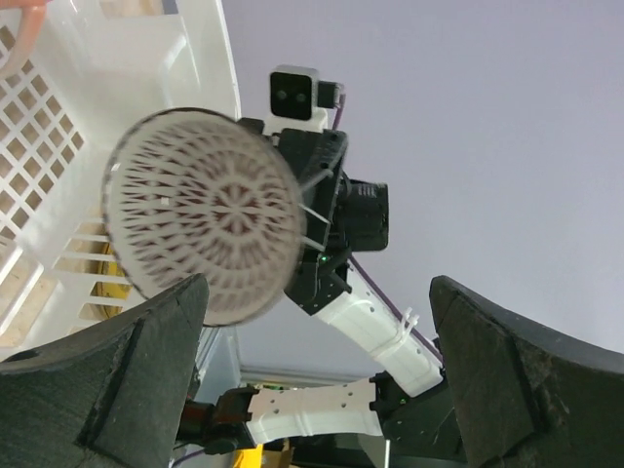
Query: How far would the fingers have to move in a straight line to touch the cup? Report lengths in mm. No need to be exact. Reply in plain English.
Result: The fingertips are 252 millimeters from the cup.
